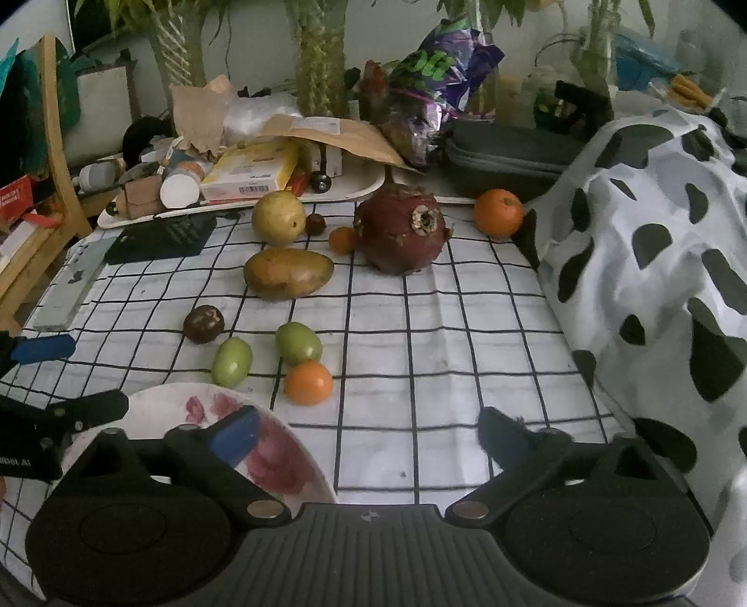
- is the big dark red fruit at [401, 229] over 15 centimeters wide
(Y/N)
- N
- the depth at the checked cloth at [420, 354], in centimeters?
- 24.4 centimeters
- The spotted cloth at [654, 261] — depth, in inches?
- 8.5 inches
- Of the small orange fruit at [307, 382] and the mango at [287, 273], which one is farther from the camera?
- The mango
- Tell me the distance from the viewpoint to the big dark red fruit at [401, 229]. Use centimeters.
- 25.7 centimeters
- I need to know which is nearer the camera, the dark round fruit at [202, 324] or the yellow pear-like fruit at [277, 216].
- The dark round fruit
